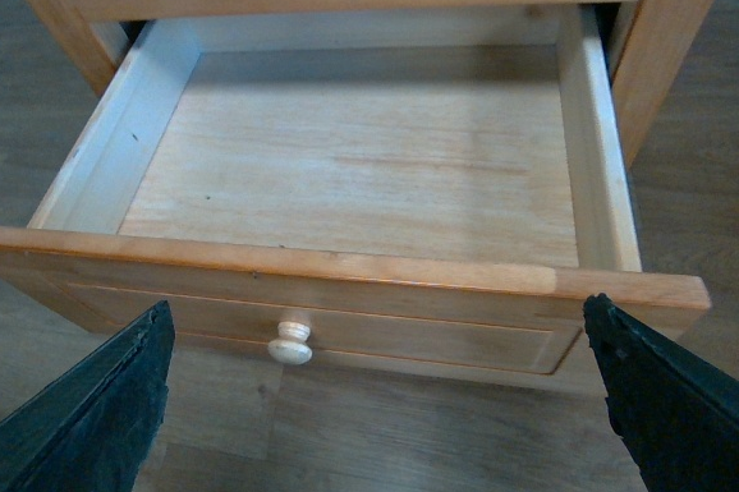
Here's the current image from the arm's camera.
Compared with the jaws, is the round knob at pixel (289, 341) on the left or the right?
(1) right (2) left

(2) left

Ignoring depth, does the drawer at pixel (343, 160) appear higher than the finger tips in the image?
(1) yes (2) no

(1) yes

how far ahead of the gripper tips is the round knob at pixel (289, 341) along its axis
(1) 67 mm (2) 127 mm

(2) 127 mm

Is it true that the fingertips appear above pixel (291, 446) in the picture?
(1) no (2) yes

(2) yes

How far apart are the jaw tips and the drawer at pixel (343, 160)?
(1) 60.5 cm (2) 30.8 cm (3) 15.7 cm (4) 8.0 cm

(2) 30.8 cm

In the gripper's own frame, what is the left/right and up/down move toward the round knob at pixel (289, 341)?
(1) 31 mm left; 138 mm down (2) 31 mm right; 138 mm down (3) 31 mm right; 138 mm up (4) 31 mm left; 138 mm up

(1) 31 mm left; 138 mm down

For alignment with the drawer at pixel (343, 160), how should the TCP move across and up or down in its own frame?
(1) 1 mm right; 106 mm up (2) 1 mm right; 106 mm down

(2) 1 mm right; 106 mm down

